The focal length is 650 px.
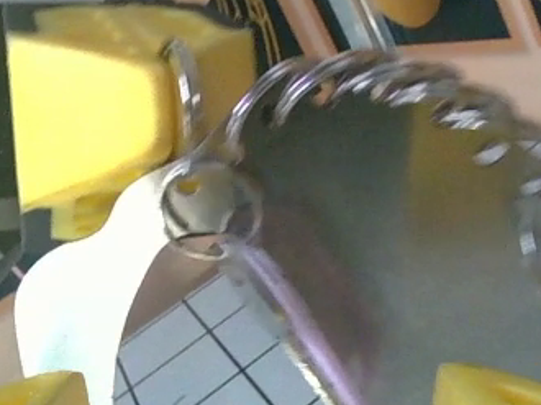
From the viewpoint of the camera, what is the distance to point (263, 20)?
838mm

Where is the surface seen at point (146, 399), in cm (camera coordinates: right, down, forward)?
(-12.3, 19.5, 65.0)

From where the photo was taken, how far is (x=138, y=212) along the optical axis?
11.8 cm

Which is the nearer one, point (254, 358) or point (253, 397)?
point (253, 397)

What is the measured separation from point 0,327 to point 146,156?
74.4 centimetres

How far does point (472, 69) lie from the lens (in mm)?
772

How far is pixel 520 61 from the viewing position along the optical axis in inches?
27.48

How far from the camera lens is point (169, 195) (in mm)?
114

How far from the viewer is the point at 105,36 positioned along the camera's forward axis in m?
0.126

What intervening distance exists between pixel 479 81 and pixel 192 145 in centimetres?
72.7

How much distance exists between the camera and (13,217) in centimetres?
17.9

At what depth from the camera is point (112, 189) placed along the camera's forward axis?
0.390 feet

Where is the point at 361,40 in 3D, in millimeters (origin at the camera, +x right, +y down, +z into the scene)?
(124, -222, 880)

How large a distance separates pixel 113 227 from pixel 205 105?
0.030 metres

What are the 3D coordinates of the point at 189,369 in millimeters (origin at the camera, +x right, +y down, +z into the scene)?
(-82, 167, 659)

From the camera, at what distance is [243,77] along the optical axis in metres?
0.129

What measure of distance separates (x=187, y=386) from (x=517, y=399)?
0.585m

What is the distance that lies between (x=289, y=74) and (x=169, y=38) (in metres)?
0.025
